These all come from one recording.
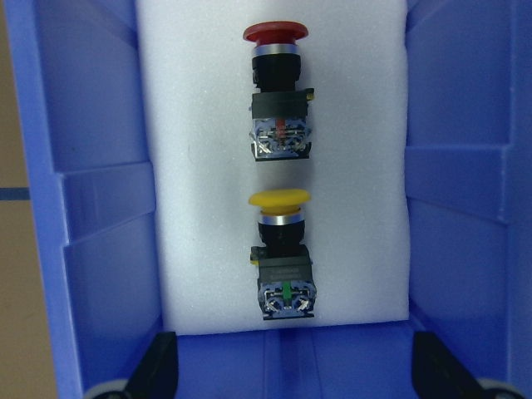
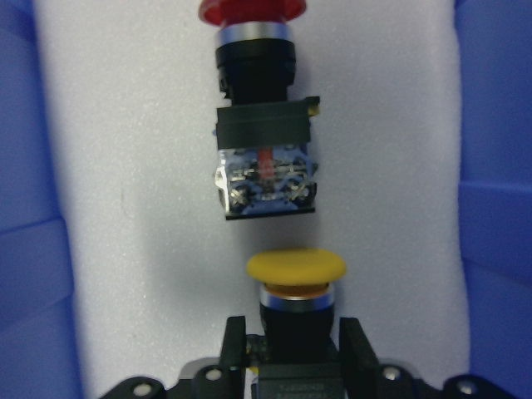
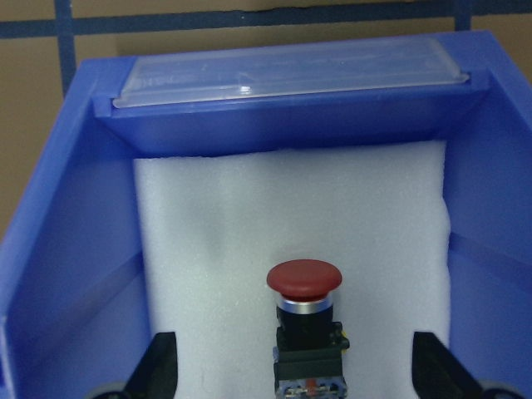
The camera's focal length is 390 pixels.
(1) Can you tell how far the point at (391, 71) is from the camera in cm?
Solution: 17.4
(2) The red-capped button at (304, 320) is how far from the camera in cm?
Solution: 19.1
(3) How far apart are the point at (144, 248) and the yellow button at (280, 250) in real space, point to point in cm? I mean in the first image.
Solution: 8.5
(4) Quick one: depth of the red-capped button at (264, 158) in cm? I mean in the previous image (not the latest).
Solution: 13.3
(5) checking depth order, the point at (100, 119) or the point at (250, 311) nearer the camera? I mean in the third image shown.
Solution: point at (100, 119)
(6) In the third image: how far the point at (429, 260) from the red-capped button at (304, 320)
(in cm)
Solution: 8.3
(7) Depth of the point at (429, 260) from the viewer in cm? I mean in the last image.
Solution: 21.9
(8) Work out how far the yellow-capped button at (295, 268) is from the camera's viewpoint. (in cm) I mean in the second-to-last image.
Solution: 14.5
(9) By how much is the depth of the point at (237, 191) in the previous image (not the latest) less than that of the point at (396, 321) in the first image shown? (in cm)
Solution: 13.5
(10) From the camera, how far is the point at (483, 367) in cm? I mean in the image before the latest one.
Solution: 16.2
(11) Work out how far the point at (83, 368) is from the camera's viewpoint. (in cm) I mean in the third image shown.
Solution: 15.3
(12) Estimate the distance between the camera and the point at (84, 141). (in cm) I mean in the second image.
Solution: 16.1
